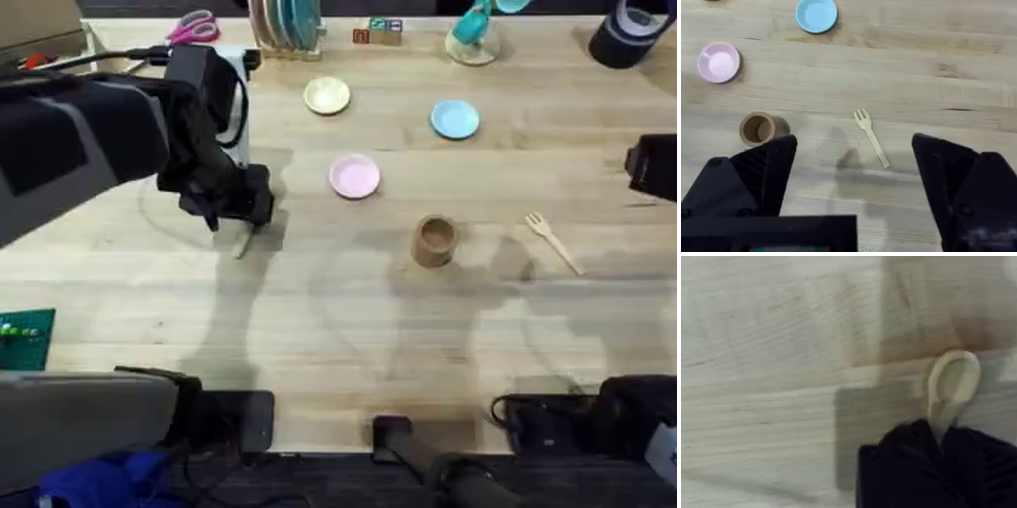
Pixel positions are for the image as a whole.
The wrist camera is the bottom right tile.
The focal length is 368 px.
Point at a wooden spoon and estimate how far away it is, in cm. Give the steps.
Position in the image: (950, 391)
Edge pixels: (926, 381), (967, 403)
Size in pixels = sqrt((967 - 926)^2 + (403 - 381)^2) = 47 px
Physical size: about 2.4 cm
Distance = focal length * physical size / size in pixels = 368 * 2.4 / 47 = 18.8 cm
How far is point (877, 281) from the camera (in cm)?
17.6
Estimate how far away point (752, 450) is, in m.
0.211
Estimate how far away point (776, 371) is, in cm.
19.3
